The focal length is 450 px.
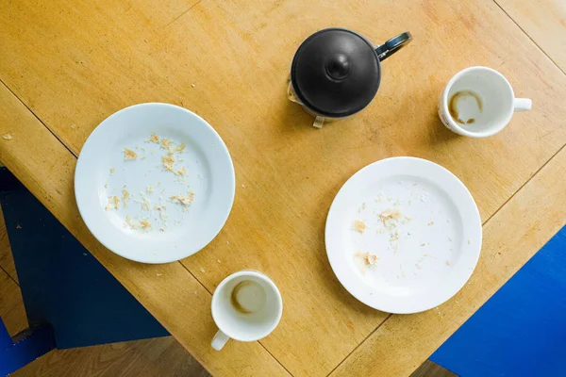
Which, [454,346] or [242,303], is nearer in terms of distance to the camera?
[242,303]

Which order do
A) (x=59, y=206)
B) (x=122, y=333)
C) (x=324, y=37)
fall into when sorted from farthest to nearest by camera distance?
(x=122, y=333)
(x=59, y=206)
(x=324, y=37)

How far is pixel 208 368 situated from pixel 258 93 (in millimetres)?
502

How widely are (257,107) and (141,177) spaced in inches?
9.4

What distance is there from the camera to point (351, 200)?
80cm

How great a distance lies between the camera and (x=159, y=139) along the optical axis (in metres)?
0.78

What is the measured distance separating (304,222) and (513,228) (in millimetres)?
397

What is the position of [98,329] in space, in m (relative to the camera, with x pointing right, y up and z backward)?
(-0.41, -0.31, -1.00)

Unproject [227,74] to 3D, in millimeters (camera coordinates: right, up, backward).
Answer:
(-98, 202, -794)

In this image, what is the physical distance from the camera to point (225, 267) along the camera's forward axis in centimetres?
81

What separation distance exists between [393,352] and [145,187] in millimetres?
547

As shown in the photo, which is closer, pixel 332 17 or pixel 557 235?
pixel 332 17

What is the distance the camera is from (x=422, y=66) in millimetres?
820

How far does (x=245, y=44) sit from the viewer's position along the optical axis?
80 centimetres

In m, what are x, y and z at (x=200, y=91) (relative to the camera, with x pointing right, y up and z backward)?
(-0.15, 0.17, -0.79)

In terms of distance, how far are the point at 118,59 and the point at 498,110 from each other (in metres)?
0.68

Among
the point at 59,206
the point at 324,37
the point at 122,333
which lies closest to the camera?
the point at 324,37

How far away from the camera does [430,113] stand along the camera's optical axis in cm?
83

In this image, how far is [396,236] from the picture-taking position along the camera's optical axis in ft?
2.70

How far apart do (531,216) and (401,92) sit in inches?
13.4

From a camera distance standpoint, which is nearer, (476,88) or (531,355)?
(476,88)

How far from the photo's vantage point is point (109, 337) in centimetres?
100

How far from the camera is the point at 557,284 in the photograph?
1.03m
